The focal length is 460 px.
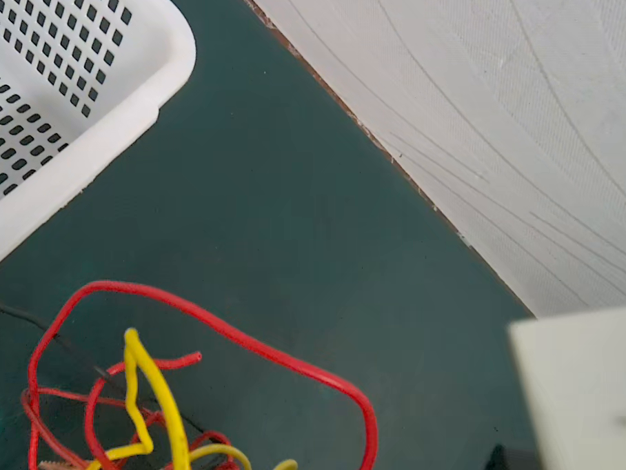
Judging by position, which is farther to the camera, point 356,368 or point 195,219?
point 356,368

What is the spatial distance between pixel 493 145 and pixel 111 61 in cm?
35.8

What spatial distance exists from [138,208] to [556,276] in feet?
1.341

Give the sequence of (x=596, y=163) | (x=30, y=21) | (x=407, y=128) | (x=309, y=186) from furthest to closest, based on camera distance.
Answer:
(x=407, y=128) > (x=596, y=163) > (x=309, y=186) > (x=30, y=21)

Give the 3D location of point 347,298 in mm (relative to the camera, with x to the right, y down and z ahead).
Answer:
(21, 44, 371)

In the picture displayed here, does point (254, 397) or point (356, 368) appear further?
point (356, 368)

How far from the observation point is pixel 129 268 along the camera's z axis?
28.0cm

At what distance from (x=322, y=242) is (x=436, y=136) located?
7.64 inches

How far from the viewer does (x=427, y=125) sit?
510 millimetres

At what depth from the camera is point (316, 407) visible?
0.318 metres

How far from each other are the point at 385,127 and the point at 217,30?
20.5 centimetres

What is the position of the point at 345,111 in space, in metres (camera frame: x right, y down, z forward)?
(0.024, -0.108, 0.465)

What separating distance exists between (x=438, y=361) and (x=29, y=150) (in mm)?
331

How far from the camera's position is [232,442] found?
276 millimetres

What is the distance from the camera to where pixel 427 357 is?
1.286ft

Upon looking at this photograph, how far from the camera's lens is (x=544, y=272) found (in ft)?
1.741

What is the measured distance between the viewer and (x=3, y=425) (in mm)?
204

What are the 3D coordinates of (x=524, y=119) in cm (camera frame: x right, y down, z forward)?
(16.9, -9.2, 46.7)

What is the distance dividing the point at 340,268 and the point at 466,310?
12.1 cm

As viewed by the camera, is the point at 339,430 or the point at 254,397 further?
the point at 339,430

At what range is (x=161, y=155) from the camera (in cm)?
32.9

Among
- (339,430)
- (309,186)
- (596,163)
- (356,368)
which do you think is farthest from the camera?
(596,163)

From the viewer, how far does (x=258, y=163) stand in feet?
1.240
